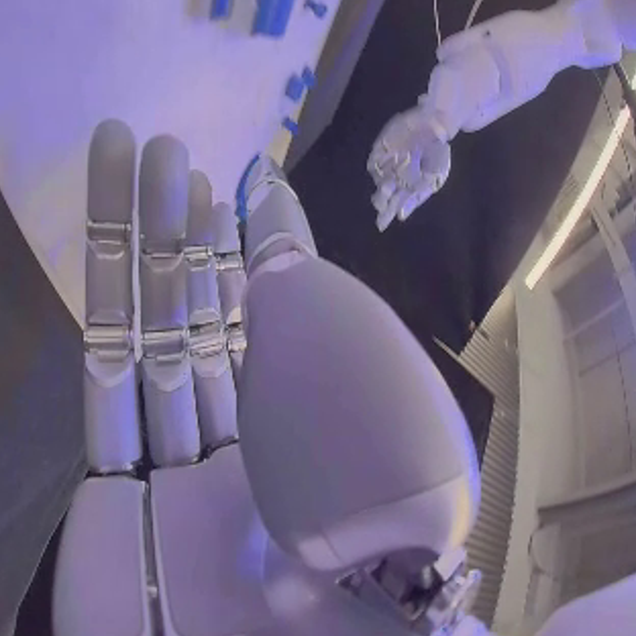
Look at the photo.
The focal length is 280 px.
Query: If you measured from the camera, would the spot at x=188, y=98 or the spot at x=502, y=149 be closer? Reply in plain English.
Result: The spot at x=188, y=98 is nearer the lens.
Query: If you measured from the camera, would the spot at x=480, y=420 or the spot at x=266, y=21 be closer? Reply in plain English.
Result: The spot at x=266, y=21 is nearer the lens.
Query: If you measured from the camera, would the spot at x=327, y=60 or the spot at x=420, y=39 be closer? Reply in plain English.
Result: The spot at x=327, y=60 is nearer the lens.
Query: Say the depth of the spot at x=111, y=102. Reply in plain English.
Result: Maybe 0.084 m.
